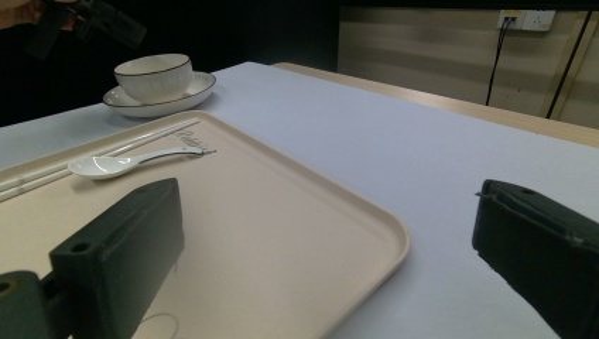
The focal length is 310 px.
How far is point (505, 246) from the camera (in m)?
0.081
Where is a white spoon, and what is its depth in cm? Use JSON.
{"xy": [93, 167], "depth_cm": 32.8}
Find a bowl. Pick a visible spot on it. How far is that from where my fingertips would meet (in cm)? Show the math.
Where the fingertips would meet: pixel (323, 187), depth ≈ 11.2 cm
Bowl: pixel (154, 76), depth ≈ 43.7 cm
Forward = object depth - fingertip depth = 43.7 - 11.2 = 32.5 cm
Right of the fingertips ≈ -21.5 cm
Down from the fingertips ≈ -13.8 cm
Straight-line distance = √(forward² + right² + down²) = √(32.5² + (-21.5)² + (-13.8)²) = 41.3 cm
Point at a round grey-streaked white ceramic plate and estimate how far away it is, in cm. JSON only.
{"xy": [122, 102], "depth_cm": 49.0}
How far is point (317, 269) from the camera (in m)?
0.213
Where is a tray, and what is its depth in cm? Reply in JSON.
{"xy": [295, 247], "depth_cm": 23.1}
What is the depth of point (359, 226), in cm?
24.4
